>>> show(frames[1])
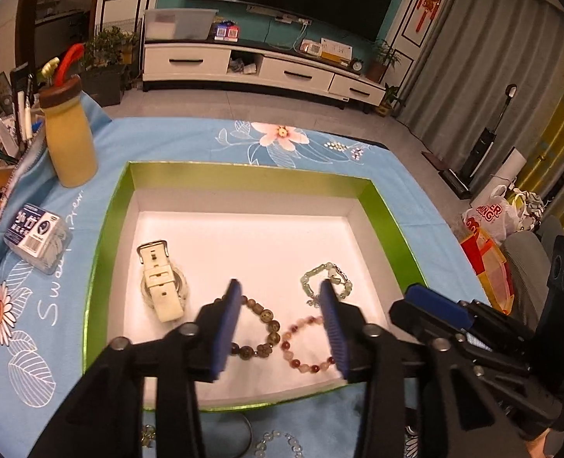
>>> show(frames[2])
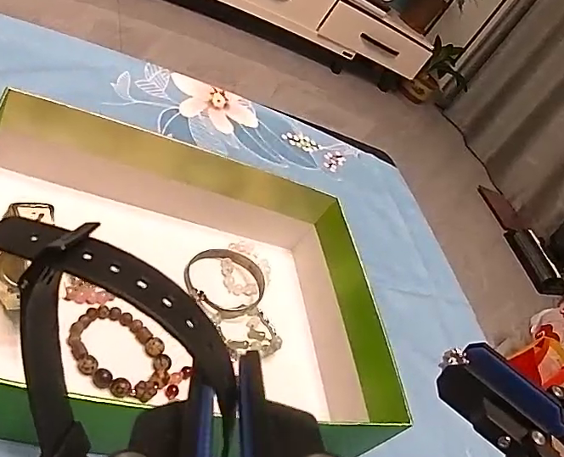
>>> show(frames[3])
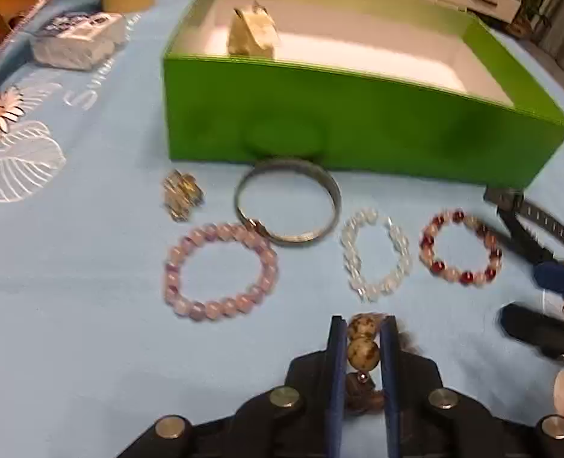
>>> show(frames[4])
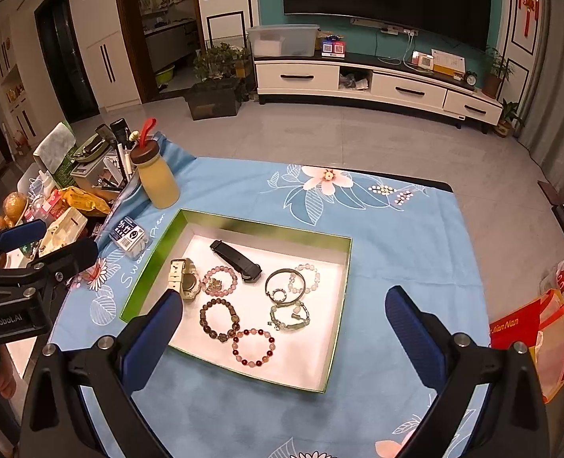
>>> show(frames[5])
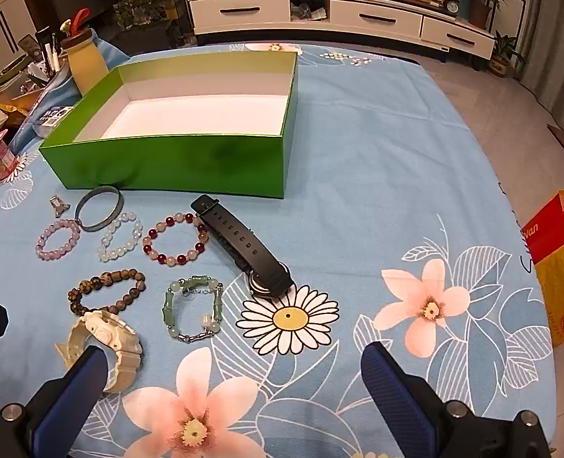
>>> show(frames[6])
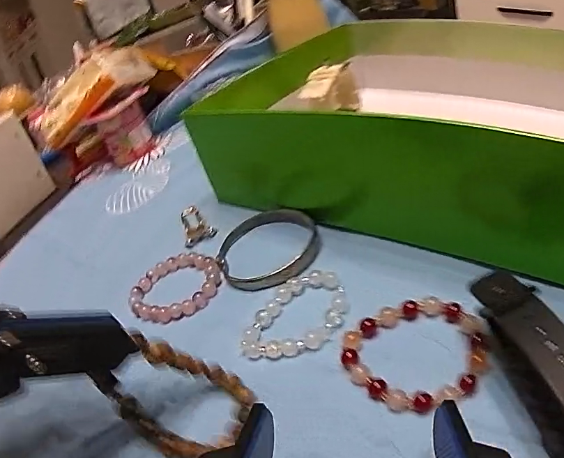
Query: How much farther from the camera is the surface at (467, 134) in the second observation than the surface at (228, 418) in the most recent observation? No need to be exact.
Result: 2.64 meters
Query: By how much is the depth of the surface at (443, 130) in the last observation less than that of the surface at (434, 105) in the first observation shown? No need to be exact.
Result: 1.72 meters
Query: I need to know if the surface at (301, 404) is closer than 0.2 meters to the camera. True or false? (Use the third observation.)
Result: true
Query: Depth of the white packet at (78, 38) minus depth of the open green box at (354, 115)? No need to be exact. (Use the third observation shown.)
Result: 0.05 meters
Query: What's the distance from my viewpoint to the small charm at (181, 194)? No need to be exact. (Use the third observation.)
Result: 0.20 meters
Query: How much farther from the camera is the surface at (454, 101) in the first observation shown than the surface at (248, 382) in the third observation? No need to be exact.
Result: 1.47 meters
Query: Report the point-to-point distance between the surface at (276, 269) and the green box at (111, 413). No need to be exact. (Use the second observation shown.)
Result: 0.25 meters
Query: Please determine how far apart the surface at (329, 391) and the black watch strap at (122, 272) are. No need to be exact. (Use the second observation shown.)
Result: 0.30 meters
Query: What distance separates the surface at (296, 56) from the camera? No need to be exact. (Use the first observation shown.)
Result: 1.42 meters
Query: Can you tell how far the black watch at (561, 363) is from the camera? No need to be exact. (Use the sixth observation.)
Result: 0.11 meters
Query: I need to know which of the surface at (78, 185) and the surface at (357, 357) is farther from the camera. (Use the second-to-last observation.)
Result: the surface at (78, 185)
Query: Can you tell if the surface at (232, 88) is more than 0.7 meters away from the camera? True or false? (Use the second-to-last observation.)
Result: false
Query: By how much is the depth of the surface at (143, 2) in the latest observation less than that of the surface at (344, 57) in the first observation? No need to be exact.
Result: 1.02 meters
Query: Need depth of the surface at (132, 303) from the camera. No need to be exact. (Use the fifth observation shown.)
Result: 0.23 meters
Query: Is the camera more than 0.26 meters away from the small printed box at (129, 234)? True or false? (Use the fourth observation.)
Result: true
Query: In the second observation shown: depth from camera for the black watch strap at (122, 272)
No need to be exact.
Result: 0.11 meters
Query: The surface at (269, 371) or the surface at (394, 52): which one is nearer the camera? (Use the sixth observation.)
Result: the surface at (269, 371)
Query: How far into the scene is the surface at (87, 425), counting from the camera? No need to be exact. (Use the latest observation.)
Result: 0.19 meters
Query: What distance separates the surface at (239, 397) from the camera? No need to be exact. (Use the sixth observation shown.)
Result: 0.17 meters
